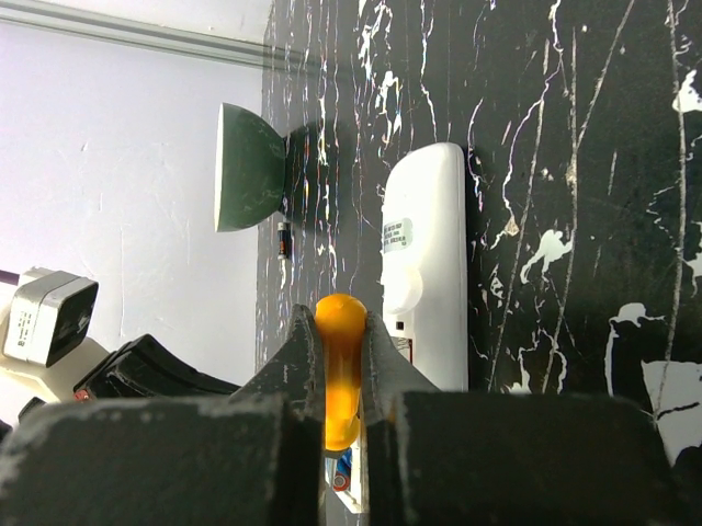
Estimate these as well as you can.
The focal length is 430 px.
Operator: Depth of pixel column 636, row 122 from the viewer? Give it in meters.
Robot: 0.098
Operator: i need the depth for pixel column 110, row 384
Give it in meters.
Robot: 0.234
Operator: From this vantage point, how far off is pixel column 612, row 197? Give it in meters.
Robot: 0.103
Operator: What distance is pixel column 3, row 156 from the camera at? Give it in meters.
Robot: 0.644
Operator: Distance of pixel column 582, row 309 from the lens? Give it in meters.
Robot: 0.111
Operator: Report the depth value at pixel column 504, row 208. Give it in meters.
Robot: 0.141
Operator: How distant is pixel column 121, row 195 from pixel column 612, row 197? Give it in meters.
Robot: 0.750
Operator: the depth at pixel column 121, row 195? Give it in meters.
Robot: 0.698
